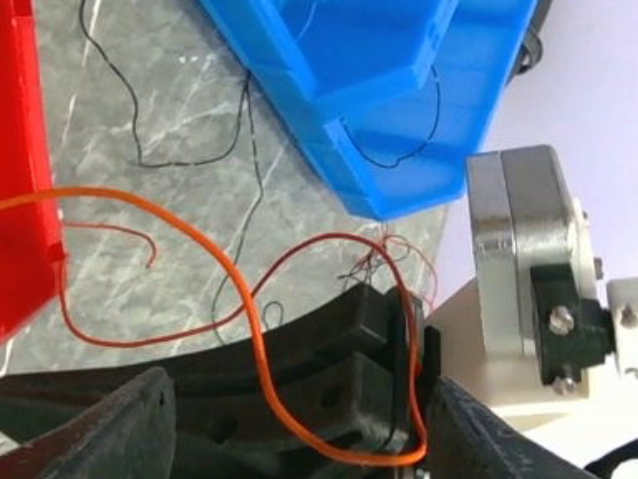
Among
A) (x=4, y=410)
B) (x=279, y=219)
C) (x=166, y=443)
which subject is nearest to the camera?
(x=166, y=443)

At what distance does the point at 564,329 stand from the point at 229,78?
35.9 cm

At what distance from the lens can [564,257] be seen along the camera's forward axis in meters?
0.151

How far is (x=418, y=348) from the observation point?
194mm

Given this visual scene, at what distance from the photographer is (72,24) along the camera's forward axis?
1.178ft

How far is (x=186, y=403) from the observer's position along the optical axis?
0.198 meters

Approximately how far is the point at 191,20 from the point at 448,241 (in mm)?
559

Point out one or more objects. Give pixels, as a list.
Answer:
- blue bin (375,115)
- orange strand (126,198)

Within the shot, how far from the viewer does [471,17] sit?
2.091 ft

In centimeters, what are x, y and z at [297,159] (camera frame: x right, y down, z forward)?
(-1.6, -6.1, 56.4)

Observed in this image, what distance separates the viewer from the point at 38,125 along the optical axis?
25.9cm

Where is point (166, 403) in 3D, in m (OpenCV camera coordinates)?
(-0.029, 0.032, 0.136)

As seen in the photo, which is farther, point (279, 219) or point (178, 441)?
point (279, 219)

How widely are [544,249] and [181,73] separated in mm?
323

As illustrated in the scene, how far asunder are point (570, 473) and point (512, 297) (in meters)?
0.071

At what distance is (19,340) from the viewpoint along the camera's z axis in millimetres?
365

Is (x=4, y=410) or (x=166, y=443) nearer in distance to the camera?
(x=166, y=443)

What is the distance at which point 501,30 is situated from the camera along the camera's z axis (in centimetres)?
62.1
